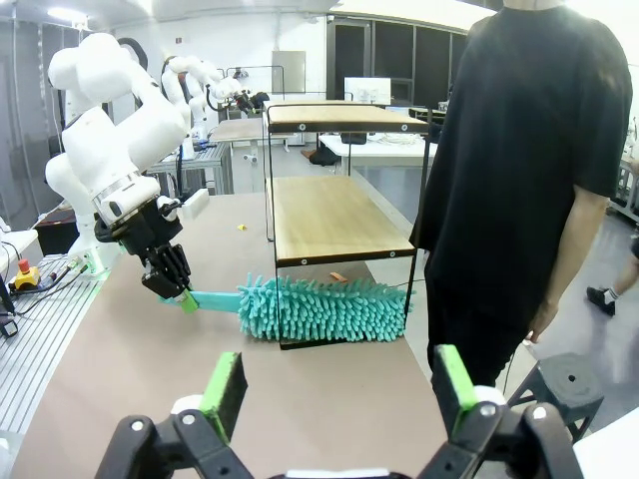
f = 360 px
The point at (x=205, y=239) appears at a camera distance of 95 centimetres.
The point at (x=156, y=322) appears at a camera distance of 62 centimetres.
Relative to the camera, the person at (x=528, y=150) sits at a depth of 48 centimetres.
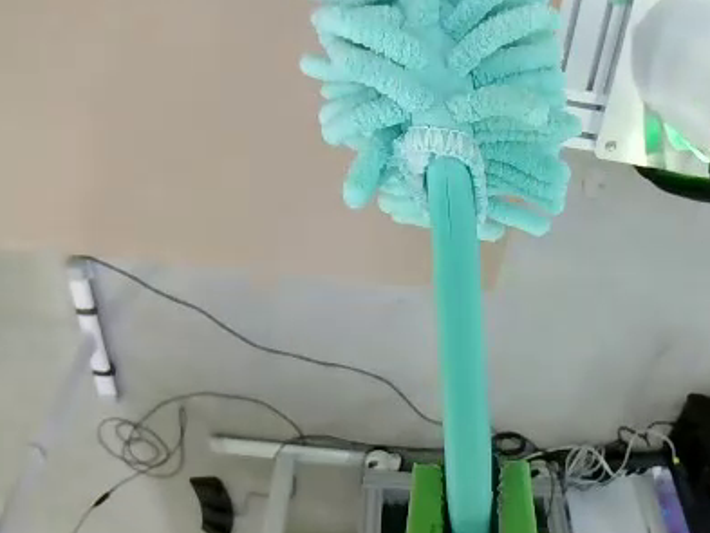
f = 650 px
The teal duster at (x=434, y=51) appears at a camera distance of 14 centimetres.
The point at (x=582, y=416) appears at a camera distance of 186 centimetres.
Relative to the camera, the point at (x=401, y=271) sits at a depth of 53 centimetres.
